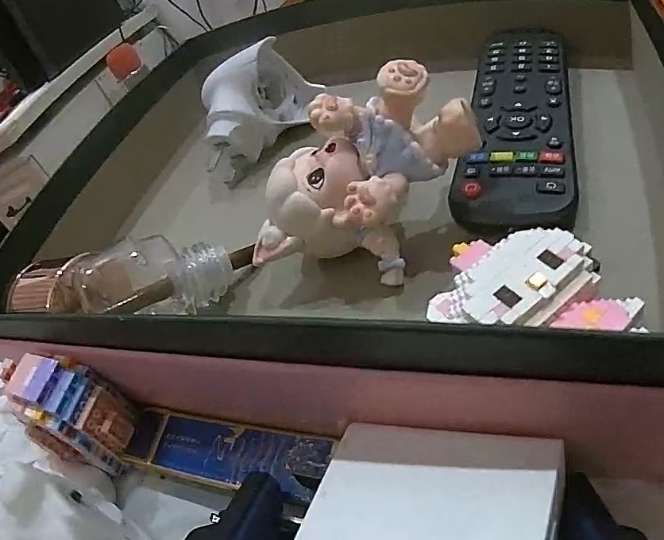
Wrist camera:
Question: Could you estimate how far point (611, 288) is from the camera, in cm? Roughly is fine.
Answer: 13 centimetres.

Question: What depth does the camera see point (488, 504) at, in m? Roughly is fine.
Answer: 0.08 metres.

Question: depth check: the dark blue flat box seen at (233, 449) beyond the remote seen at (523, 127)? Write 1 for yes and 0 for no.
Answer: 0

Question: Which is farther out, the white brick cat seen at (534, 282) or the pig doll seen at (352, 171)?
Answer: The pig doll.

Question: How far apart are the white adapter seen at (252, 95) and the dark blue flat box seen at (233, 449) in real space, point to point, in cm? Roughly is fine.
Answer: 17 centimetres.

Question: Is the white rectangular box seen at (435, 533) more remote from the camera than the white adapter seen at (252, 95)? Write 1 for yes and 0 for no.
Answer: 0

